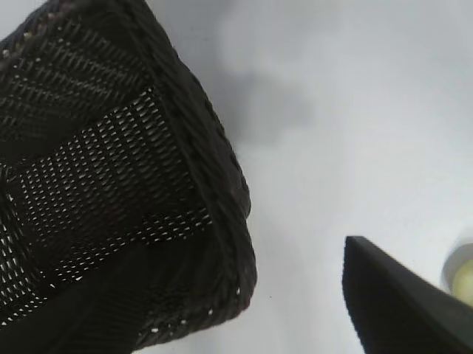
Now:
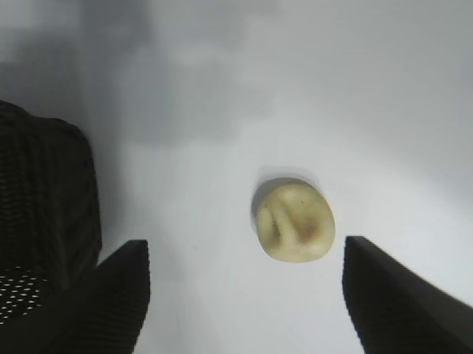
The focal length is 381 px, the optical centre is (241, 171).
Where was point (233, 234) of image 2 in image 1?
hidden
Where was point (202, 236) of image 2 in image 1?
hidden
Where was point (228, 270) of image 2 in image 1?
hidden
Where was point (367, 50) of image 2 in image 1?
out of view
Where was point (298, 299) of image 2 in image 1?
out of view
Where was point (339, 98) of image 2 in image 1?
out of view
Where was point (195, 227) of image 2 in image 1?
hidden
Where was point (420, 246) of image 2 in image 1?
out of view
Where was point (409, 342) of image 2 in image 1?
on the gripper
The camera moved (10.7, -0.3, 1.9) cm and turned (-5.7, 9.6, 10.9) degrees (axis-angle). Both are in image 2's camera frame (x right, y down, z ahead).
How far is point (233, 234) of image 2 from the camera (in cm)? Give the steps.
Match in image 1: hidden, so can't triangulate
Estimated depth ≈ 31.4 cm
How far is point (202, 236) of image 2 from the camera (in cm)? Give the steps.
Match in image 1: hidden, so can't triangulate
Estimated depth ≈ 31.7 cm
